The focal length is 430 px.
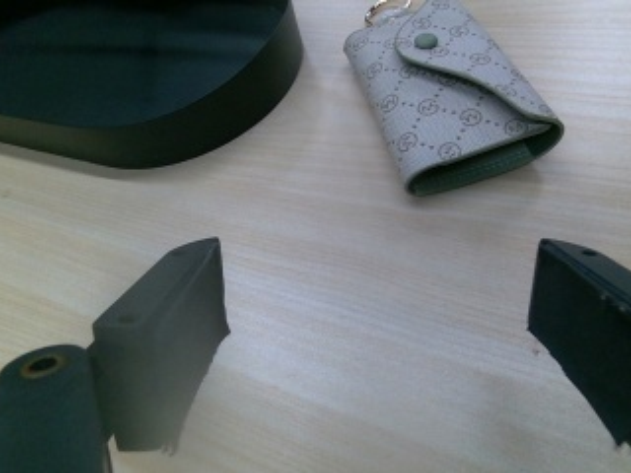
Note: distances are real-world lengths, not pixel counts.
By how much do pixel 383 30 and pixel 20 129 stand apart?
199mm

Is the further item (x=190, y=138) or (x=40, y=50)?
(x=40, y=50)

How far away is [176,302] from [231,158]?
15.0cm

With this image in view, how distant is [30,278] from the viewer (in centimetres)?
20.2

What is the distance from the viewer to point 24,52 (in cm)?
32.4

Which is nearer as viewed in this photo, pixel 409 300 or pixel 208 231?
pixel 409 300

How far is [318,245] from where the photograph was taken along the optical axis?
176 millimetres

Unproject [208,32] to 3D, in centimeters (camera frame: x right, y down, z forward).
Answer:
(-6.9, -13.2, 28.1)

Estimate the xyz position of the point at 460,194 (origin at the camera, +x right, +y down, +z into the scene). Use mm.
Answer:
(60, -17, 174)

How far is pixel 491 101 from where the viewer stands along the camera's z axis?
0.168 m

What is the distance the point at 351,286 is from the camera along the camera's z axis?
16.3 centimetres

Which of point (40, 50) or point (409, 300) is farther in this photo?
point (40, 50)

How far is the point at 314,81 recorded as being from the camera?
234 mm

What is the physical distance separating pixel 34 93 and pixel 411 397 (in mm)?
301

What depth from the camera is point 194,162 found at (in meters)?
0.221

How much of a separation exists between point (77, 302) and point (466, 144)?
17.4cm

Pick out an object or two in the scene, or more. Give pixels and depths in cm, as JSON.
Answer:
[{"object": "pouch", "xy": [448, 93], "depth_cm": 17.5}]

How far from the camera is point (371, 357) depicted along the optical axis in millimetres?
147
